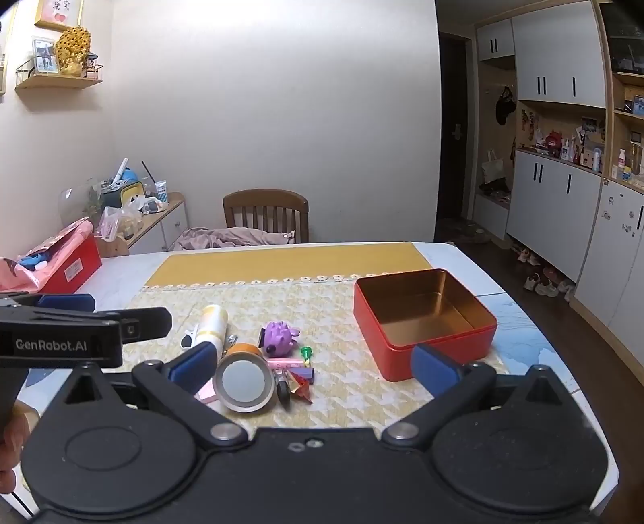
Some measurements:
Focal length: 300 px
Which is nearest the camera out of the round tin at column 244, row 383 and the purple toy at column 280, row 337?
I'd say the round tin.
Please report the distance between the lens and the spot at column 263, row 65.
Looks like 109.8 centimeters.
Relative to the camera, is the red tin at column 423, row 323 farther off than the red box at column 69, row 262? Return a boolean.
false
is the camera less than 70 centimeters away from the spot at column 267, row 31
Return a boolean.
false
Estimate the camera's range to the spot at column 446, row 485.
Roughly 4.0 centimeters from the viewpoint.
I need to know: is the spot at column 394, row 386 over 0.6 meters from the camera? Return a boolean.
false
